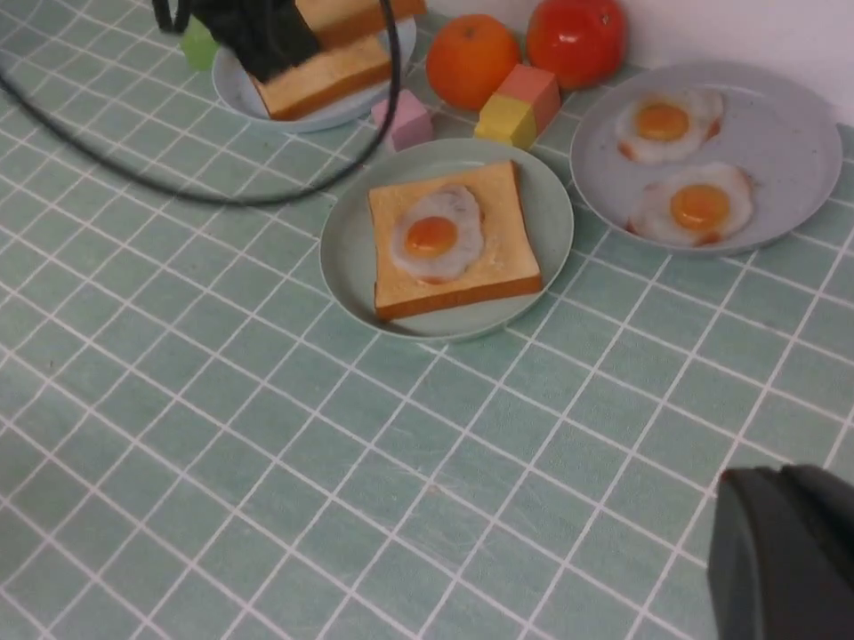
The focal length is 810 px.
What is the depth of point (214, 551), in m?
0.50
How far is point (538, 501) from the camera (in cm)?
48.0
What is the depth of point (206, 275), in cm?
63.0
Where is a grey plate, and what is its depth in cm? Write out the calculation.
Position in the image: (779, 139)
Endpoints: (570, 159), (841, 159)
Size in pixels = 841 - 570 = 271 px
True size ≈ 18.7 cm
Distance from the camera = focal length · true size / size in pixels = 810 · 18.7 / 271 = 55.9 cm
